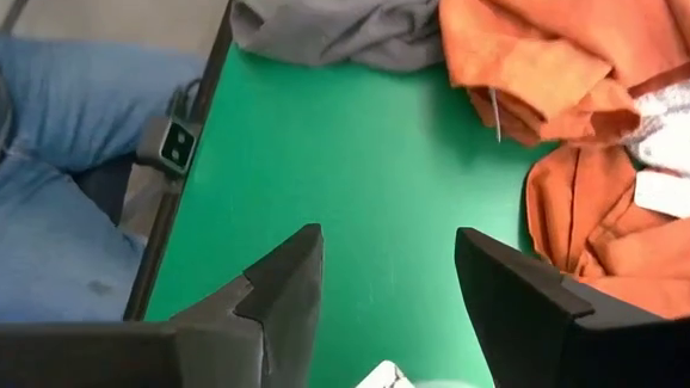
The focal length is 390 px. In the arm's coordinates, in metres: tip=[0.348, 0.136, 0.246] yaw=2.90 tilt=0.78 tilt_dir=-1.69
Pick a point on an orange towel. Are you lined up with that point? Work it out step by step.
Orange towel: at (577, 43)
Spot straight below the gripper: (404, 314)
Offset right in the image ~ 0.152 m
Offset up in the image ~ 0.204 m
Image right, in the arm's axes = (cos(yaw), sin(yaw)) = (cos(2.90), sin(2.90)) = (-0.971, 0.239)
Image up, in the arm's axes = (-sin(yaw), cos(yaw)) = (-0.239, -0.971)
Move = offset right * image right + offset up * image up = 0.152 * (-0.971, 0.239) + 0.204 * (-0.239, -0.971) = (-0.196, -0.162) m
New position = tip + move = (0.348, 0.136) + (-0.196, -0.162) = (0.152, -0.026) m
Distance to move = sqrt((-0.196)**2 + (-0.162)**2) = 0.254 m
Lined up (within 0.02 m)? 0.254 >= 0.02, so no
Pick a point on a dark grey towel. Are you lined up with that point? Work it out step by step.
Dark grey towel: at (351, 6)
Spot straight below the gripper: (404, 314)
Offset right in the image ~ -0.040 m
Offset up in the image ~ 0.287 m
Image right, in the arm's axes = (cos(yaw), sin(yaw)) = (cos(2.90), sin(2.90)) = (-0.971, 0.239)
Image up, in the arm's axes = (-sin(yaw), cos(yaw)) = (-0.239, -0.971)
Move = offset right * image right + offset up * image up = -0.040 * (-0.971, 0.239) + 0.287 * (-0.239, -0.971) = (-0.030, -0.288) m
New position = tip + move = (0.348, 0.136) + (-0.030, -0.288) = (0.318, -0.152) m
Distance to move = sqrt((-0.030)**2 + (-0.288)**2) = 0.290 m
Lined up (within 0.02 m)? 0.290 >= 0.02, so no
